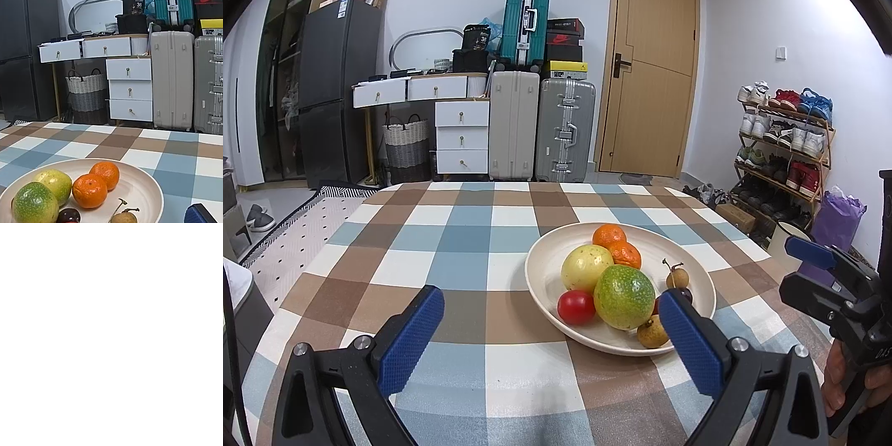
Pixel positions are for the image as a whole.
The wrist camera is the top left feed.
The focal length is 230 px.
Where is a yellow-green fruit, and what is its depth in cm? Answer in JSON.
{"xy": [57, 183], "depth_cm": 26.1}
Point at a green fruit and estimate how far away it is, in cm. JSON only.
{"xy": [36, 205], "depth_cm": 20.9}
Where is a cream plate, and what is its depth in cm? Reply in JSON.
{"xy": [145, 183], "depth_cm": 28.9}
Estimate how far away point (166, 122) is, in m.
1.628
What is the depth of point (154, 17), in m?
1.474
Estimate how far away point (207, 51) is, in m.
1.275
